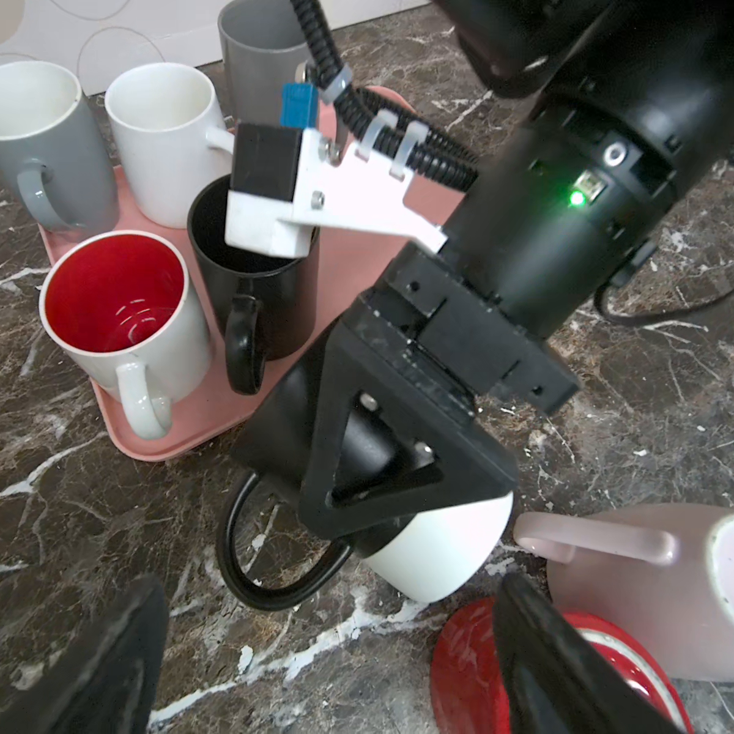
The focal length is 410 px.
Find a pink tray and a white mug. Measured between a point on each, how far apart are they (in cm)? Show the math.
Pink tray: pixel (208, 406), depth ≈ 29.6 cm
White mug: pixel (175, 144), depth ≈ 30.0 cm
Difference in the image plane ≈ 18.1 cm
Depth difference = 30.0 - 29.6 = 0.4 cm
Straight-line distance = sqrt(difference in the image plane^2 + depth difference^2) = sqrt(18.1^2 + 0.4^2) = 18.1 cm
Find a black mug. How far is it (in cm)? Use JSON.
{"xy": [261, 289], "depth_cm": 23.8}
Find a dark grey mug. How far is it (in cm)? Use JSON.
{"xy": [21, 108], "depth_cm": 30.2}
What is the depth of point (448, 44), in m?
0.526
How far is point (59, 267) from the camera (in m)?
0.244
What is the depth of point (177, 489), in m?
0.274
